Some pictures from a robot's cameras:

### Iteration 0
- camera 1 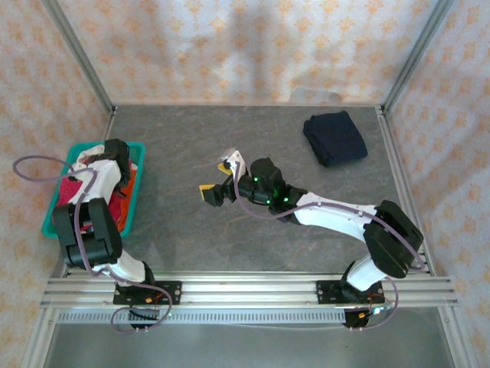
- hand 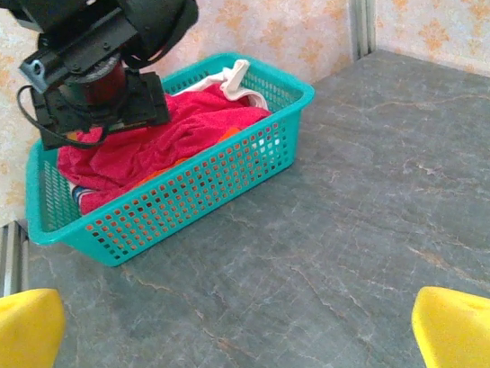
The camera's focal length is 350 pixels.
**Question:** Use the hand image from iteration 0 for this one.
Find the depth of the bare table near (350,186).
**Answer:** 43.0 centimeters


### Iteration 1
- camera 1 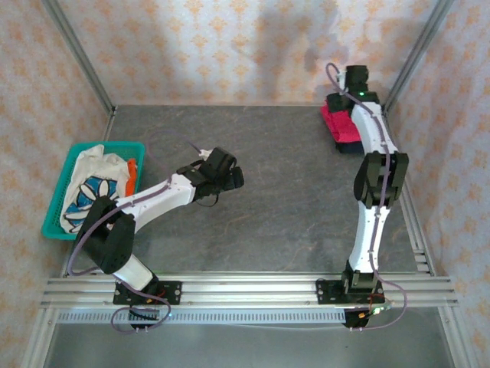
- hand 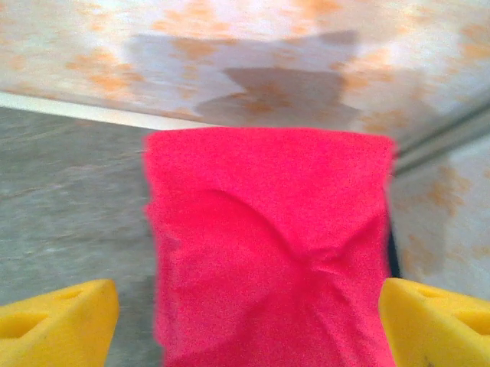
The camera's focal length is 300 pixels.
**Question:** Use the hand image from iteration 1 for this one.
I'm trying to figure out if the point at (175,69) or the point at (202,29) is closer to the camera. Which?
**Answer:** the point at (202,29)

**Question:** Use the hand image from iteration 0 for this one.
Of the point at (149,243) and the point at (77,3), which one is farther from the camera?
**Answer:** the point at (149,243)

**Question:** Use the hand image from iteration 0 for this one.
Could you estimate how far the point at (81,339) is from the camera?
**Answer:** 36.8 centimeters

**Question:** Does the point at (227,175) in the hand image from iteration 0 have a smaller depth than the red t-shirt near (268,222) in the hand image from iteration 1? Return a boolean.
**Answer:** false

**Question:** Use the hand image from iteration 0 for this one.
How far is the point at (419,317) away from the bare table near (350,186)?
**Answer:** 34.8 centimeters

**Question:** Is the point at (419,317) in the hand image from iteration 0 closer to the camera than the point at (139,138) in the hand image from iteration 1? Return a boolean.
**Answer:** true

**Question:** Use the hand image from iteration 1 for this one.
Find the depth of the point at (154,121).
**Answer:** 29.5 centimeters

